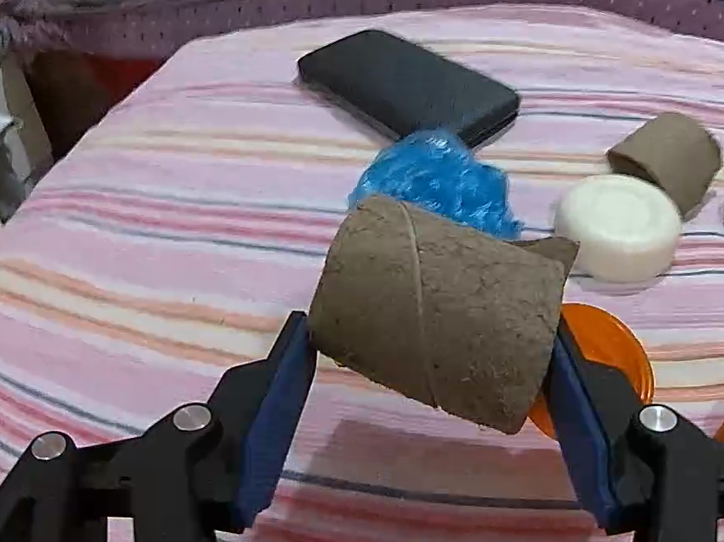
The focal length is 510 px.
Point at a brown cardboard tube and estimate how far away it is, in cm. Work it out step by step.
Pixel: (423, 283)
Edges: (318, 282), (553, 341)
Apparent size = √((553 − 318)² + (341 − 282)²) = 242 px
Physical size ≈ 5.2 cm
Distance from the camera = focal length × physical size / apparent size = 510 × 5.2 / 242 = 11.0 cm
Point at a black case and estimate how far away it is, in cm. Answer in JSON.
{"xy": [405, 90], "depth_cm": 31.8}
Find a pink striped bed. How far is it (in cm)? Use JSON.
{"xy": [135, 266], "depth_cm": 21.8}
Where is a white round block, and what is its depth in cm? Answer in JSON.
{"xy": [620, 225], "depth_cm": 21.1}
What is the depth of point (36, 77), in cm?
104.6
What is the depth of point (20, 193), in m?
0.518
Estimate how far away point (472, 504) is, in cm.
13.5
